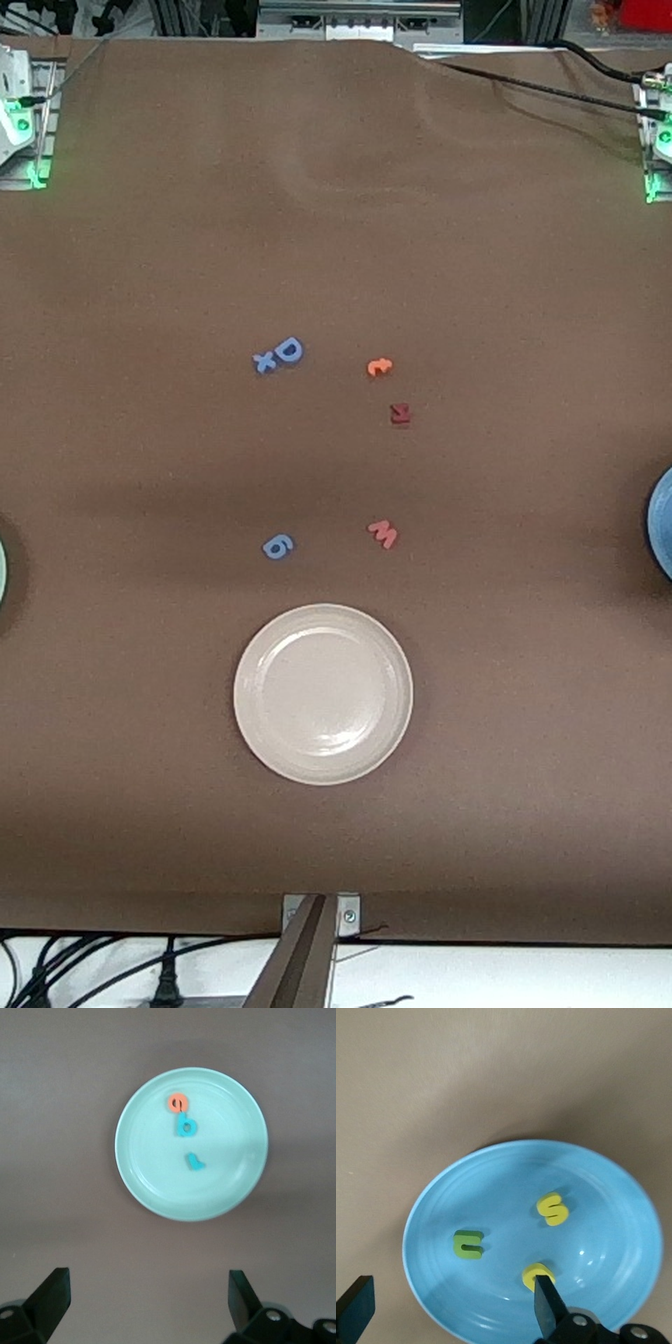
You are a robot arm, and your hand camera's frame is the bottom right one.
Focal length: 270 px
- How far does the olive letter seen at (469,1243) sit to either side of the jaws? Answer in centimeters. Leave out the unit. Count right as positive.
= 0.7
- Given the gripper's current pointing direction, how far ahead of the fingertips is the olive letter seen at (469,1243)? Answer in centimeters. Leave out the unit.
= 6.8
